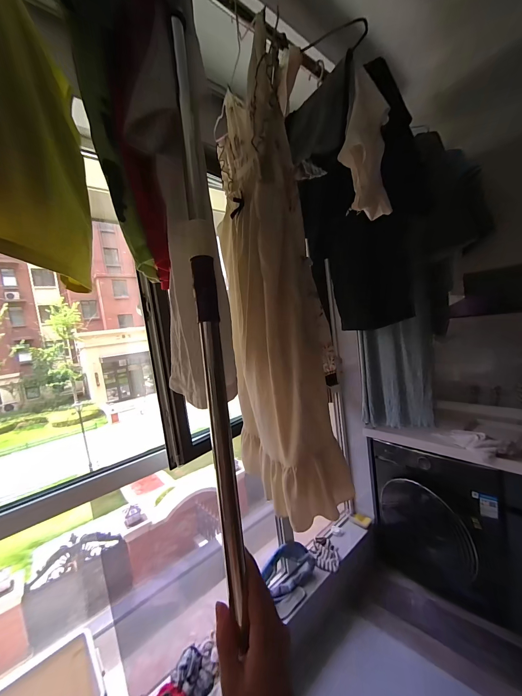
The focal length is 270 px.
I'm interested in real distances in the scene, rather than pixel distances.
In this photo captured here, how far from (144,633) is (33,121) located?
2.029 metres

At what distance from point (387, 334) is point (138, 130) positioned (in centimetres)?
98.2

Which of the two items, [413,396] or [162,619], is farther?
[162,619]

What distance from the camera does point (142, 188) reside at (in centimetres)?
35.2

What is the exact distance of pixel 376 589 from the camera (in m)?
1.487

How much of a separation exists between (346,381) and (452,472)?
70.1cm

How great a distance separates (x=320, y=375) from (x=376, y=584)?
1.621m

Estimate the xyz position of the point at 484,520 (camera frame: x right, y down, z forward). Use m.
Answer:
(1.031, 0.795, 1.251)

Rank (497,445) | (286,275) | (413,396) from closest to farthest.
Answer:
(286,275)
(413,396)
(497,445)

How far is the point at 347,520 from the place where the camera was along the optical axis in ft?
5.836

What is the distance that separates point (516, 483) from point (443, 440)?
0.964 feet

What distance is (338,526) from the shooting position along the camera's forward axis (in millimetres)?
1738

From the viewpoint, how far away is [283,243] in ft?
1.768

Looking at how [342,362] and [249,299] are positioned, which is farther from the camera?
[342,362]

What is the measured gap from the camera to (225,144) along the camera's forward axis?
0.737 m

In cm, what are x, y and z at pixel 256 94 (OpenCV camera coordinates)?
(-0.8, -49.5, 52.8)

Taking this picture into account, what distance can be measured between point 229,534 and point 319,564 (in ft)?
5.256

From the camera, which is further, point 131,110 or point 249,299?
point 249,299

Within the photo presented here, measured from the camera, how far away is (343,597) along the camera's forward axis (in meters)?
1.511

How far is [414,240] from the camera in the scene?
0.866 meters

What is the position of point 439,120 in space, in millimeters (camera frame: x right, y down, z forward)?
(757, -965, 1151)

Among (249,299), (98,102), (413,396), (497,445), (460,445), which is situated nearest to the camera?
(98,102)

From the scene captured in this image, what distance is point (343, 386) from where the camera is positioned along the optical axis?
177.6cm
